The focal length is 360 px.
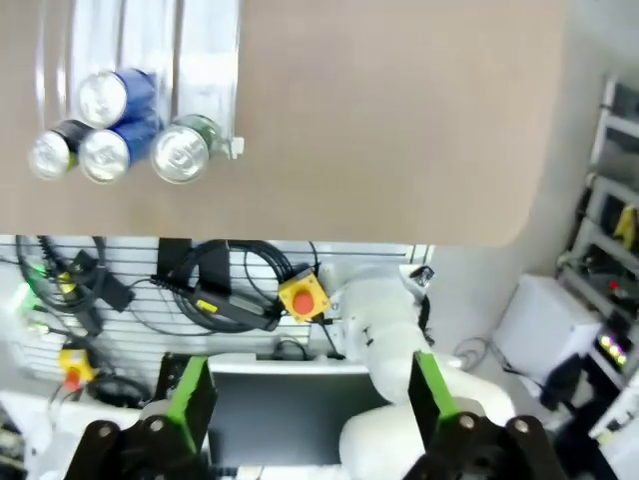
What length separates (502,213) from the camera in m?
0.538

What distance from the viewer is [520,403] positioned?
2.388 meters

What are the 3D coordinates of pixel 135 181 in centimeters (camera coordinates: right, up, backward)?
(-24.5, 9.0, -43.5)

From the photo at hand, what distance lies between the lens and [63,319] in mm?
642

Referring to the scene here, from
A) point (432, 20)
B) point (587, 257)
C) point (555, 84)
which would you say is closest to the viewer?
point (432, 20)

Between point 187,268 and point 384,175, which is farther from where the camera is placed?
point 187,268

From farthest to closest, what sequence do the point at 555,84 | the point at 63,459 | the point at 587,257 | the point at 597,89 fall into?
the point at 587,257 > the point at 597,89 > the point at 63,459 > the point at 555,84

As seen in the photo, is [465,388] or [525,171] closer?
[465,388]

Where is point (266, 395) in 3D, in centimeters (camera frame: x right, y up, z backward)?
(-12.0, -32.5, -76.3)

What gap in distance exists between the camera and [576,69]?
1.267 m

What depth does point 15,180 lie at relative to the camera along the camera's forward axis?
0.396m

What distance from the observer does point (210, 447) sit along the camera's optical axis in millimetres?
827

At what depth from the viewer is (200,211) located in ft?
1.540

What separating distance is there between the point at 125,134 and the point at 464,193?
17.82 inches

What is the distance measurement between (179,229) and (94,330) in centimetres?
39.7

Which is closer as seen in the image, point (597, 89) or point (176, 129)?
point (176, 129)

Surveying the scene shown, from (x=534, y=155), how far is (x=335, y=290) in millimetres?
444

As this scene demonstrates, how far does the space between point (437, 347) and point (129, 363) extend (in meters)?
1.661

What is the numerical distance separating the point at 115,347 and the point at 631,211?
88.63 inches

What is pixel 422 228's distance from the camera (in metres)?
0.530

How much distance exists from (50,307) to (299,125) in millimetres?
636

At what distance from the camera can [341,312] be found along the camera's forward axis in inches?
27.38

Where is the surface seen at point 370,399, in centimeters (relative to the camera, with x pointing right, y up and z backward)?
(12.1, -35.6, -81.1)
